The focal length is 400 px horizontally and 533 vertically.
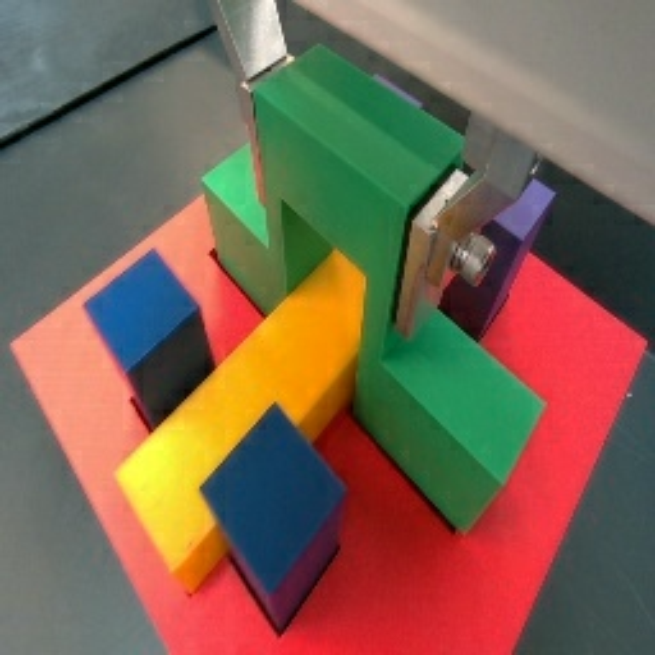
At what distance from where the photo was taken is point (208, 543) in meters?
0.139

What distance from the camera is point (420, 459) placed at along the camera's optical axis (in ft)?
0.511

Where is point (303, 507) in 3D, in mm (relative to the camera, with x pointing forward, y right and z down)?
(112, -5, 38)

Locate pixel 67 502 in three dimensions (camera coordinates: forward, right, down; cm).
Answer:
(21.7, -13.9, 7.2)

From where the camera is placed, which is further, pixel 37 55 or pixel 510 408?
pixel 37 55

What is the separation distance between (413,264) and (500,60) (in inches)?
1.95

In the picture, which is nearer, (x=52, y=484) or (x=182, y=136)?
(x=52, y=484)

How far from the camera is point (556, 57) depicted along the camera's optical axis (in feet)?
0.200

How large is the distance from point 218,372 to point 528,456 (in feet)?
0.451

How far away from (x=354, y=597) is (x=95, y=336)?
154 millimetres

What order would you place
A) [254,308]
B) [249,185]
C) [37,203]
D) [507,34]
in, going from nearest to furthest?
[507,34], [249,185], [254,308], [37,203]

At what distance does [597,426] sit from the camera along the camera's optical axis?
7.21 inches

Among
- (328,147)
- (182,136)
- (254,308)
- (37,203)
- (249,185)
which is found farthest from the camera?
(182,136)

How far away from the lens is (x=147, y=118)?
0.370 metres

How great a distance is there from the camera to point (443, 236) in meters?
0.105

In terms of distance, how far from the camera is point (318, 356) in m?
0.165

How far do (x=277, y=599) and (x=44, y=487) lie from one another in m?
0.179

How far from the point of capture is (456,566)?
0.511 feet

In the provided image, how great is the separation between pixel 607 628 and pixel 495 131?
0.683ft

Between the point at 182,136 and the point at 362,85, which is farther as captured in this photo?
the point at 182,136

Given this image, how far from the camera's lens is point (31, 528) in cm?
21.1

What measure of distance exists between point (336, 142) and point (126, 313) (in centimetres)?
8.5

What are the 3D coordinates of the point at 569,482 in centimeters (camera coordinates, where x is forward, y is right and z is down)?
(17.1, 10.8, 5.1)
